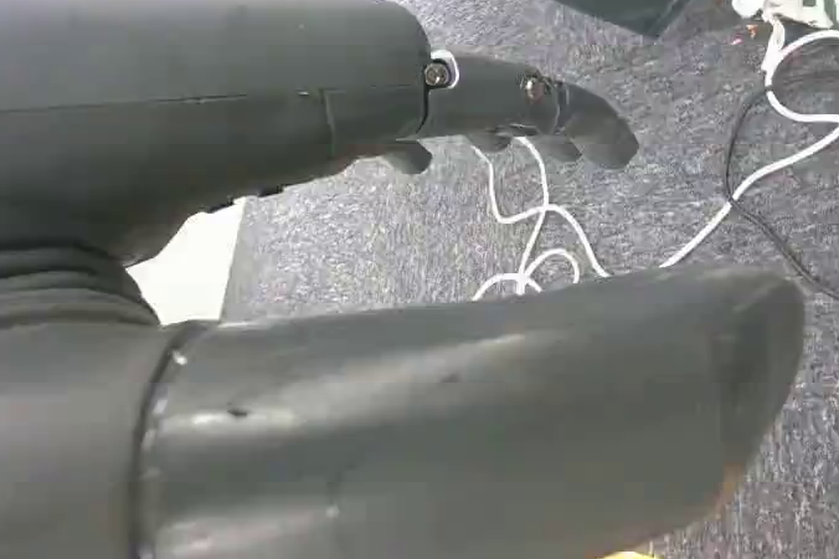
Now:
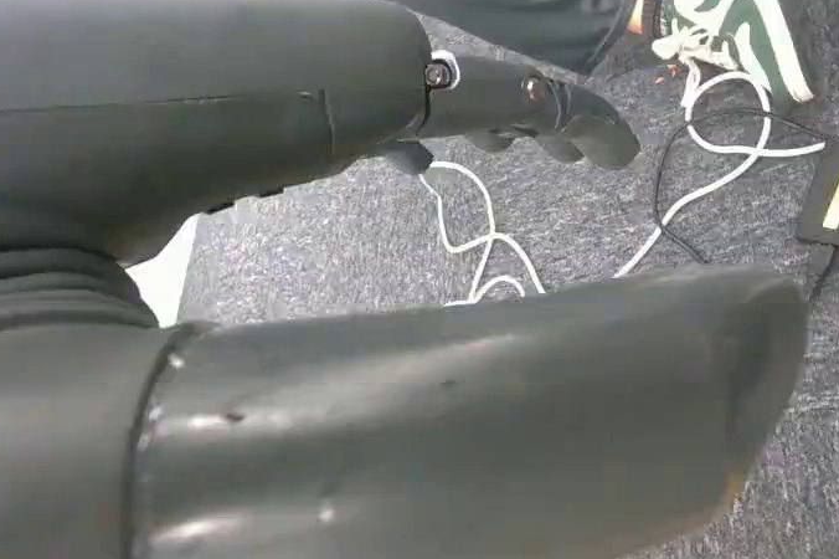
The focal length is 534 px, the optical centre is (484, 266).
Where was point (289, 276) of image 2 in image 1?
[336, 243]
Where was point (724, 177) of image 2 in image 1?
[806, 148]
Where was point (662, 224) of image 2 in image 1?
[732, 198]
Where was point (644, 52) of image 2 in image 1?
[722, 10]
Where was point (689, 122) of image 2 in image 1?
[769, 87]
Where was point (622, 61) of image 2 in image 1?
[695, 21]
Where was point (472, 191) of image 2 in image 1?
[526, 161]
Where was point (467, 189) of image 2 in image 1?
[520, 158]
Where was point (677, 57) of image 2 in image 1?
[759, 15]
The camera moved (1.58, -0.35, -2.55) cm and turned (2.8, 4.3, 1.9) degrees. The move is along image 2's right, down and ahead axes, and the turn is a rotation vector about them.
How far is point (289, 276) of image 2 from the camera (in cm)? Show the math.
In image 1: (336, 243)
Lens distortion: small
Corrected for the turn = (336, 243) rotated by (-2.8, -4.3, -1.9) degrees = (292, 275)
Parallax in x = 292 − 289 = 3 px, too small to triangulate
Estimated depth ≈ 116.9 cm
